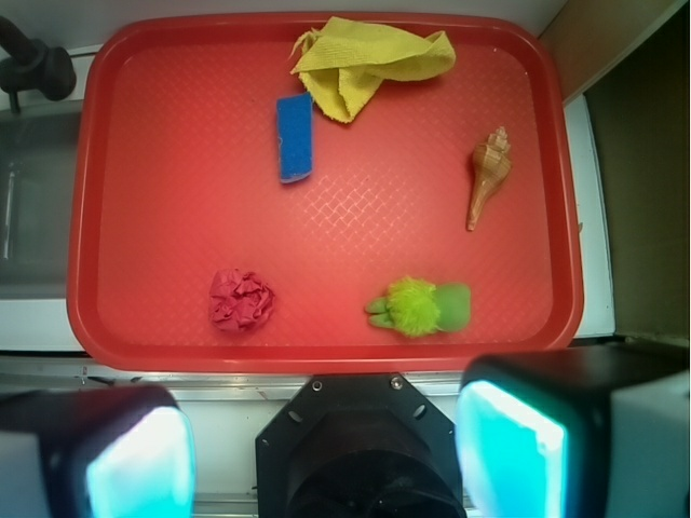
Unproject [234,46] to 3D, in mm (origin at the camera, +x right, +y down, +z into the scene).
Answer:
(-83, -194, 307)

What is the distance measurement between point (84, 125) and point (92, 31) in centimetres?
9.8

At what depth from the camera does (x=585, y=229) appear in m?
0.31

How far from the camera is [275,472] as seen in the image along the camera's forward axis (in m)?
0.25

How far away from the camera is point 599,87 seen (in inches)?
11.91

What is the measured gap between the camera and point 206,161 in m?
0.29

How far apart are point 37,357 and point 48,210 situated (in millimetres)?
124

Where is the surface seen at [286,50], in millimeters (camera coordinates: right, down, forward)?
(-37, -190, 308)

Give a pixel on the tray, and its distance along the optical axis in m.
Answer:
(92,216), 0.277 m

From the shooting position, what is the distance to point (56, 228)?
0.29 meters

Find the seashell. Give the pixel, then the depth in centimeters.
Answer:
(488, 176), 28.1 centimeters

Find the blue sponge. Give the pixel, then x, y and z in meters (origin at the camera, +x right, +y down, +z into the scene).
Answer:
[294, 136], at (-0.027, -0.101, 0.278)

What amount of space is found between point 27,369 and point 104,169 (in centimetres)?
18.0

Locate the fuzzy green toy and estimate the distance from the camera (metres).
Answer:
(420, 308), 0.252 metres

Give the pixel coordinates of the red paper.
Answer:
(240, 301)

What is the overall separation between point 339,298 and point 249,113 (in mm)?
173

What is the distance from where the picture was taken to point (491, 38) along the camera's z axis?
1.013 ft

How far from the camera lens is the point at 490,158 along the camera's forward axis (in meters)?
0.28

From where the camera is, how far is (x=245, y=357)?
0.26m

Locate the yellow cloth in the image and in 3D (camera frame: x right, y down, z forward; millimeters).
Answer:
(362, 64), at (27, -157, 274)
